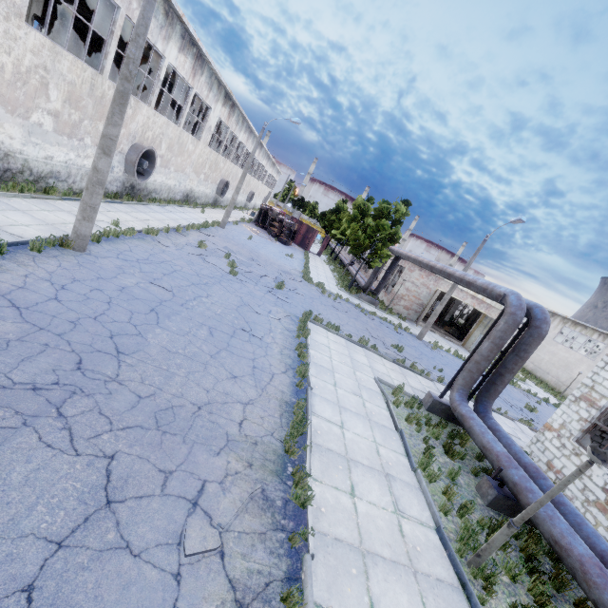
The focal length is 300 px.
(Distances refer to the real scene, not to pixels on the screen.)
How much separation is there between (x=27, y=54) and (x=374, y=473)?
16319 mm

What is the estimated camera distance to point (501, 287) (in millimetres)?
11148

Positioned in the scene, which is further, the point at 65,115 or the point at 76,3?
the point at 65,115

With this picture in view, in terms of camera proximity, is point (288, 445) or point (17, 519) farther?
point (288, 445)

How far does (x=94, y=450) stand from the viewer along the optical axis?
4.42 m

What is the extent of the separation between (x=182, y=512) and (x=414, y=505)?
492 centimetres

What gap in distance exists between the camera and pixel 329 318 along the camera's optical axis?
54.7 feet

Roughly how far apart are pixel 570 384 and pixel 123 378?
1520 inches

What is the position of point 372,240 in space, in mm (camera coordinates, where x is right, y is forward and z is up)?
(6022, 26578, 5523)

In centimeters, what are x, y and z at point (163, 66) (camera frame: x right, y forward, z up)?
(-758, 1645, 1283)

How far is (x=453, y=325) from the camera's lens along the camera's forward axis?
129 feet

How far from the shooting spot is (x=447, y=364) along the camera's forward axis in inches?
816

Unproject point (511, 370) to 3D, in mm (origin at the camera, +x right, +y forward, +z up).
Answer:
(7175, 10508, -2315)

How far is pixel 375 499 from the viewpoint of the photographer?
6238mm

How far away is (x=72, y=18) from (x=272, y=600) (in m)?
17.5

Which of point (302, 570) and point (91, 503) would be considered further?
point (302, 570)

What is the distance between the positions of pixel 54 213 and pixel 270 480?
12.6 metres

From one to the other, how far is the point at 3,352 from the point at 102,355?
144cm

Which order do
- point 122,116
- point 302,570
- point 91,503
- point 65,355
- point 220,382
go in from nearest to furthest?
point 91,503, point 302,570, point 65,355, point 220,382, point 122,116

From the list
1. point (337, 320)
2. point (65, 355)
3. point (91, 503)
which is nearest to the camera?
point (91, 503)

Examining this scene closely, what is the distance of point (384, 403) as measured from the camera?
10.5 m

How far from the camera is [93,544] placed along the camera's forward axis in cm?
348

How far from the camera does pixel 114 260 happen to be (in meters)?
10.3
